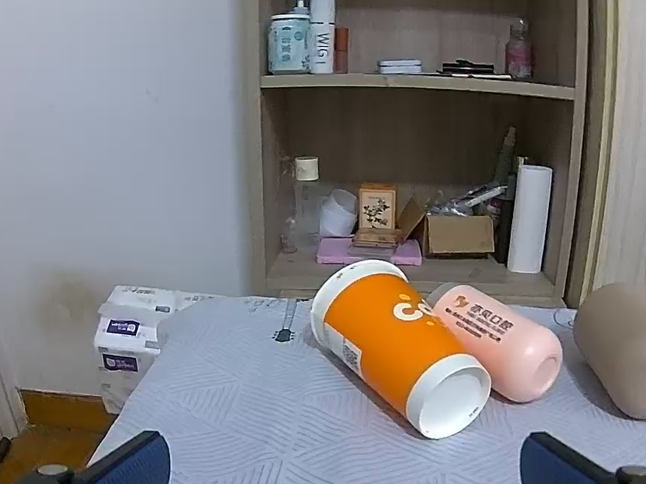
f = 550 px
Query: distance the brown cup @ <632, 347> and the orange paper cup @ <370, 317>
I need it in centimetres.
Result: 19 centimeters.
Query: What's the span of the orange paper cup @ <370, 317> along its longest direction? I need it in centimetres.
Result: 15 centimeters.
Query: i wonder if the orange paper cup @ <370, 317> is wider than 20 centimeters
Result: Nope.
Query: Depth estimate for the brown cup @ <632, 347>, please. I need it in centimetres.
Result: 36 centimeters.
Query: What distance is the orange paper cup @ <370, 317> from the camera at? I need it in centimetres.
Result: 39 centimeters.
